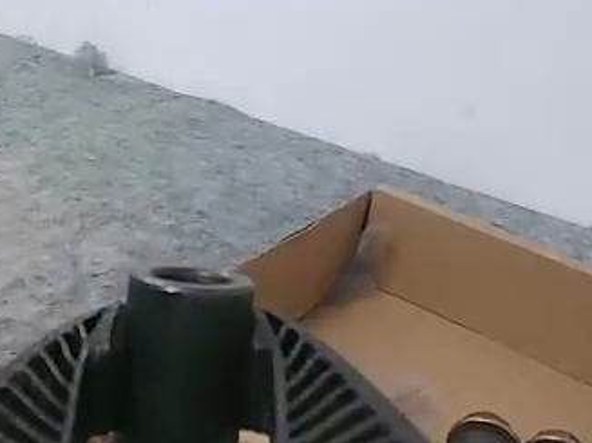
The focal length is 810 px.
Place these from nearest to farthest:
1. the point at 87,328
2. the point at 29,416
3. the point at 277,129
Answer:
the point at 29,416 < the point at 87,328 < the point at 277,129

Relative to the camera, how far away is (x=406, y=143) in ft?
1.465

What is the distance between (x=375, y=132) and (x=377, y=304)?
0.531ft

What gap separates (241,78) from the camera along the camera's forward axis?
47.9 centimetres

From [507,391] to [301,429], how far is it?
19.8 cm

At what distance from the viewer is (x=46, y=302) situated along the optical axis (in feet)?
0.916

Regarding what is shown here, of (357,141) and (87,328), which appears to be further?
(357,141)

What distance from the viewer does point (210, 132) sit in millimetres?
452

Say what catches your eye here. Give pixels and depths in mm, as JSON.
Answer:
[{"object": "black sleeve", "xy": [178, 418], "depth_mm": 117}]

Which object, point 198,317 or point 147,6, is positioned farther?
point 147,6

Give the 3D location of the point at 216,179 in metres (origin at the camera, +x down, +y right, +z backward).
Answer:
(-0.020, -0.039, -0.393)

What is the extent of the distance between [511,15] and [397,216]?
15.1 centimetres

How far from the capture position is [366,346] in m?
0.287

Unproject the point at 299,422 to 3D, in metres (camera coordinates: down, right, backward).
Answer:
(0.023, 0.000, -0.098)

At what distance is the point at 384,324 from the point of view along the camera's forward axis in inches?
11.89

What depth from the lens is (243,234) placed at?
349 mm

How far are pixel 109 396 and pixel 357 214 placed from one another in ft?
0.647

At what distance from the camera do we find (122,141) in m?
0.417
